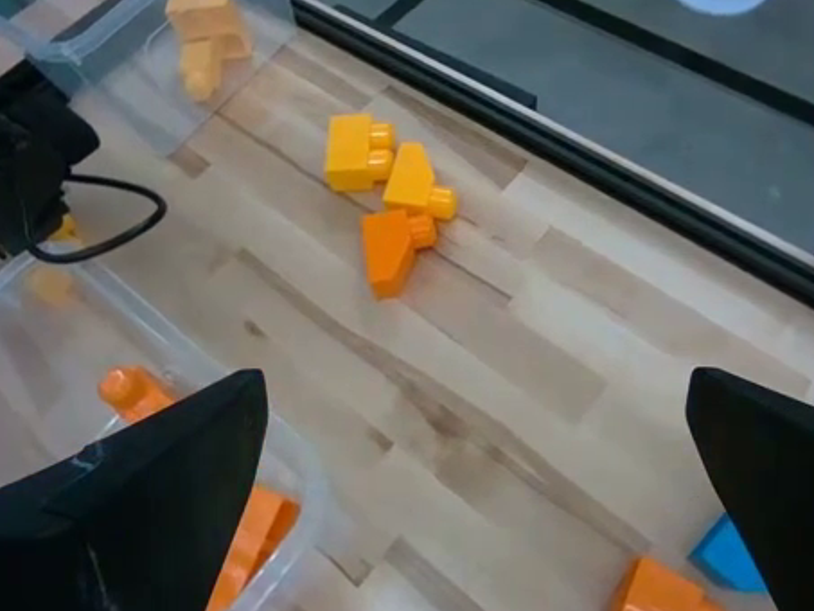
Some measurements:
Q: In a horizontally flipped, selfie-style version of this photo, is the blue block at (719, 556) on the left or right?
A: Left.
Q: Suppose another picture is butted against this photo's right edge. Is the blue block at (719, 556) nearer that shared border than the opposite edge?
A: Yes.
